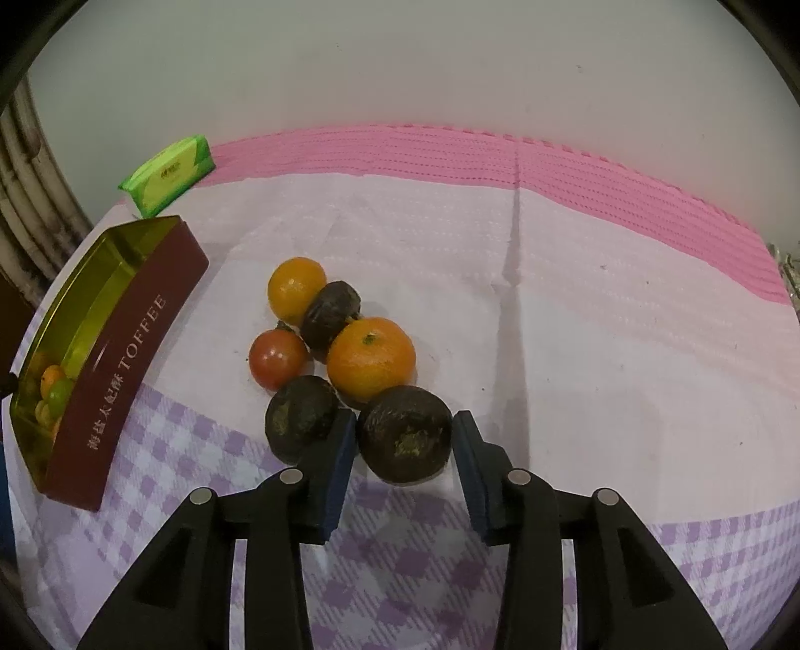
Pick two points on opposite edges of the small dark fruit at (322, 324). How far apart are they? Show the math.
Actual size ≈ 3.7 cm
Opposite edges: (306, 345), (352, 287)
Apparent size = √((352 − 306)² + (345 − 287)²) = 74 px
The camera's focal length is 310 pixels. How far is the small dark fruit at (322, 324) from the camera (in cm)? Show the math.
Distance = focal length × actual size ÷ apparent size = 310 × 3.7 ÷ 74 = 15.5 cm
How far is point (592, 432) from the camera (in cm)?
13.0
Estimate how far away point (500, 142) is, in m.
0.301
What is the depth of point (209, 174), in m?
0.333
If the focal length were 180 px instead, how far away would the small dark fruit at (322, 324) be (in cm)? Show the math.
Distance = focal length × actual size ÷ apparent size = 180 × 3.7 ÷ 74 = 9.0 cm
